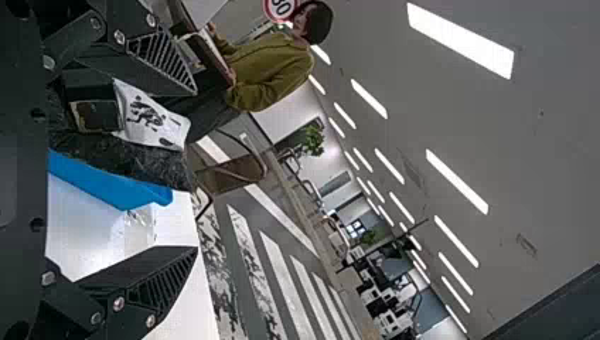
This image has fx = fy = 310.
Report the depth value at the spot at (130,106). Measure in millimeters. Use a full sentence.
Measured from the camera, the spot at (130,106) is 208 millimeters away.

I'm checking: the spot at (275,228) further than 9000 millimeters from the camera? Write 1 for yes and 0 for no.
0

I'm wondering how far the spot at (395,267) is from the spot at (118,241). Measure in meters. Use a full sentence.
distance from the spot at (118,241) to the spot at (395,267) is roughly 7.390 meters

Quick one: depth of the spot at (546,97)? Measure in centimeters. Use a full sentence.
Relative to the camera, the spot at (546,97) sits at a depth of 220.0 centimeters.

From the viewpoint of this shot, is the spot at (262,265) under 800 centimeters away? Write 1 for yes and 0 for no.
1

